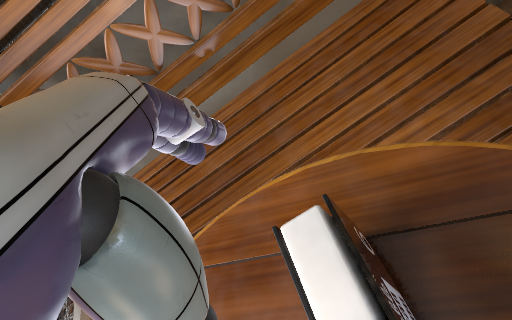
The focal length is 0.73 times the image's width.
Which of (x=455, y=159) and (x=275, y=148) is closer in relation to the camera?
(x=455, y=159)

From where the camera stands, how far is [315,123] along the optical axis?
86.5 centimetres

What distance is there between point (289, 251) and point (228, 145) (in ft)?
2.35

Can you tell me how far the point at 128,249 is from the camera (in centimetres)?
7.9

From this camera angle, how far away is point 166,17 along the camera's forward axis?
3.169 ft

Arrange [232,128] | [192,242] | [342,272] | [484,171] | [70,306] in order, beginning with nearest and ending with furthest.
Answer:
[192,242] → [342,272] → [484,171] → [232,128] → [70,306]

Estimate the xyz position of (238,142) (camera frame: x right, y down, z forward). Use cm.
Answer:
(-4.5, -4.5, 96.3)

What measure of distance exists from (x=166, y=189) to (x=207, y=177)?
133 mm

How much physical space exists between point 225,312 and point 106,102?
354mm

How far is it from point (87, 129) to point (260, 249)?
1.155 ft

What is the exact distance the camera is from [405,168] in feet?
1.23

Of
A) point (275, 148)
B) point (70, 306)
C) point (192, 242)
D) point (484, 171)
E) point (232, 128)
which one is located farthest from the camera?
point (70, 306)

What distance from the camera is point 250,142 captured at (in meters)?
0.94

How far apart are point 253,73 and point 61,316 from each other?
0.94m

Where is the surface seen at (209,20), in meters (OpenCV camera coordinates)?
(-0.124, -0.373, 1.007)

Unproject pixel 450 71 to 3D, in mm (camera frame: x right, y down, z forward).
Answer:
(382, -174, 740)

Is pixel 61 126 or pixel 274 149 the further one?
pixel 274 149

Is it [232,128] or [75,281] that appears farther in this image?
[232,128]

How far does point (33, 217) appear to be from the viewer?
0.200ft

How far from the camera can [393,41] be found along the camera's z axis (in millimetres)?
857

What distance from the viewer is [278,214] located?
0.43 m

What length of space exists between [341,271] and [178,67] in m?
0.81

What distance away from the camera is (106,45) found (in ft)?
2.89
